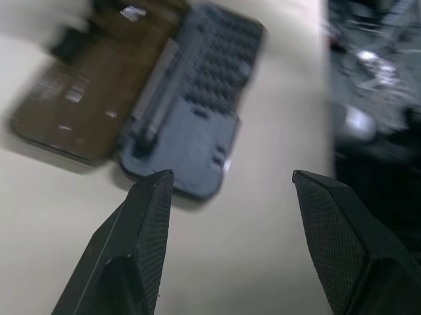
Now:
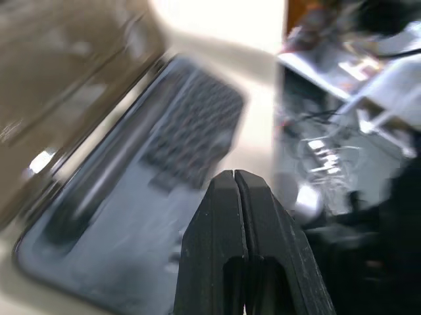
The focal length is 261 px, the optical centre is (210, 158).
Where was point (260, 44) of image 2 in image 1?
out of view
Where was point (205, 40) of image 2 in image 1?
out of view
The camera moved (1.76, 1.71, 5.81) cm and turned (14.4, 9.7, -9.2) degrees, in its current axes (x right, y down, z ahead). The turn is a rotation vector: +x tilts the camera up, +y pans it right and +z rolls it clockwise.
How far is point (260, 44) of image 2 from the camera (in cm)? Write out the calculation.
Match in image 1: out of view, so can't triangulate
Estimated depth ≈ 34.5 cm
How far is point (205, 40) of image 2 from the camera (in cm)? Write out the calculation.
Match in image 1: out of view, so can't triangulate
Estimated depth ≈ 28.3 cm
